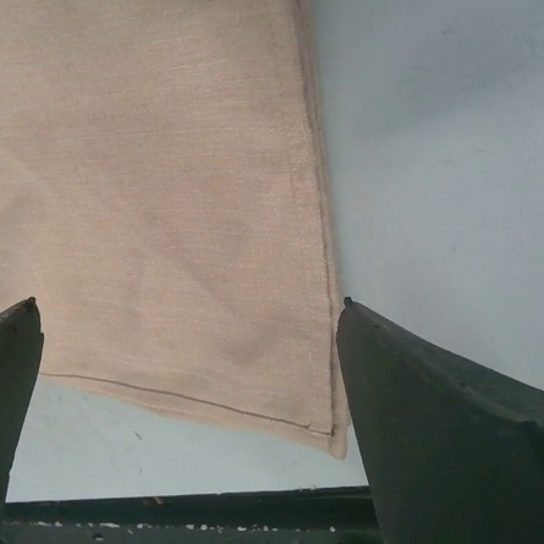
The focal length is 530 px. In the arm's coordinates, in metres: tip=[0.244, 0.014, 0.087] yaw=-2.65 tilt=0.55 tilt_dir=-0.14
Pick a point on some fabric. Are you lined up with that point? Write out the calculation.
Fabric: at (76, 94)
Spot straight below the gripper: (276, 197)
Gap right in the image ≈ -0.091 m
Gap up in the image ≈ 0.029 m
Image right, in the arm's axes = (cos(yaw), sin(yaw)) = (cos(-2.65), sin(-2.65)) = (-0.882, -0.472)
Image up, in the arm's axes = (-sin(yaw), cos(yaw)) = (0.472, -0.882)
Move = gap right × image right + gap up × image up = -0.091 × (-0.882, -0.472) + 0.029 × (0.472, -0.882) = (0.094, 0.017) m
New position = tip + move = (0.244, 0.014) + (0.094, 0.017) = (0.338, 0.031) m
Distance to move = √(0.094² + 0.017²) = 0.096 m
Lined up (within 0.02 m)? 0.096 ≥ 0.02, so no
